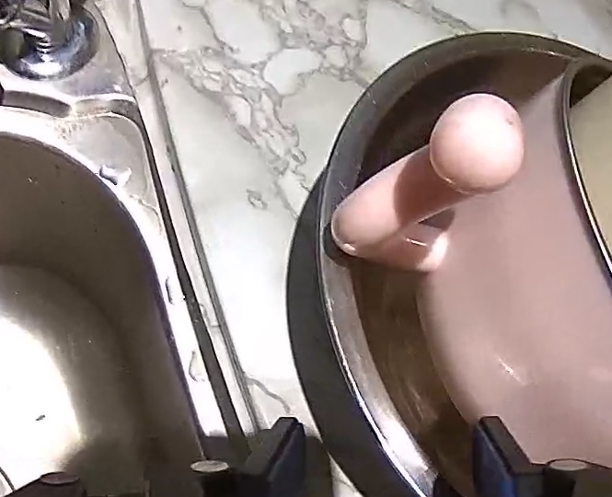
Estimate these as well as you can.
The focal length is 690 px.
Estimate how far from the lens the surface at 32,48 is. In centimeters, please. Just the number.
26

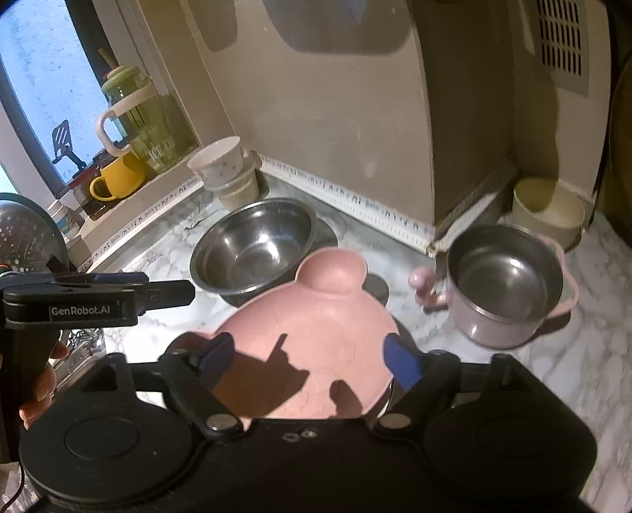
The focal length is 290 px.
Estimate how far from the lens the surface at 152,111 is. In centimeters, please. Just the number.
48

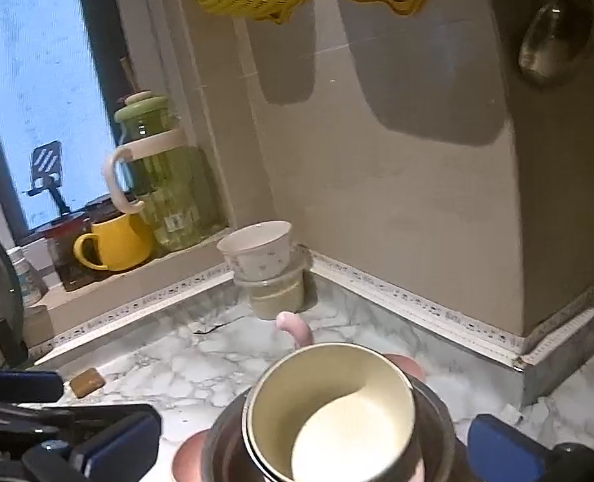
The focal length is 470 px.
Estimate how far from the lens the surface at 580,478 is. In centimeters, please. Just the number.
7

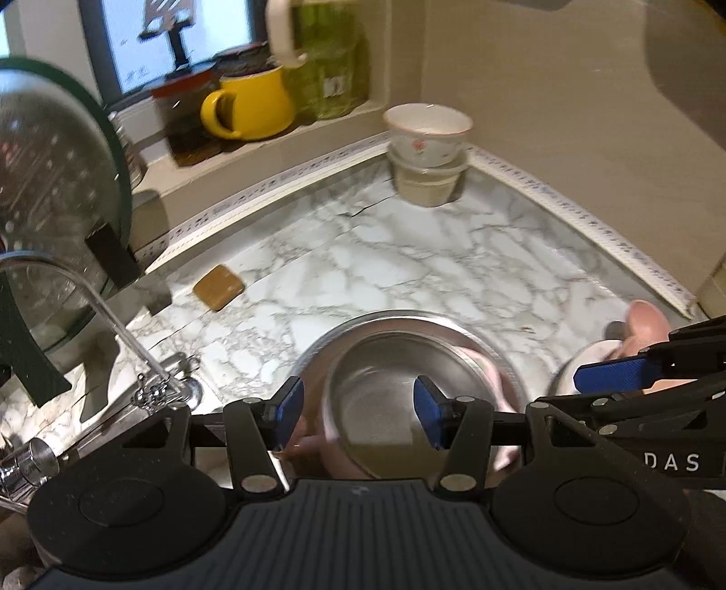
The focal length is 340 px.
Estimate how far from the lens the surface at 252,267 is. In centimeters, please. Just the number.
40

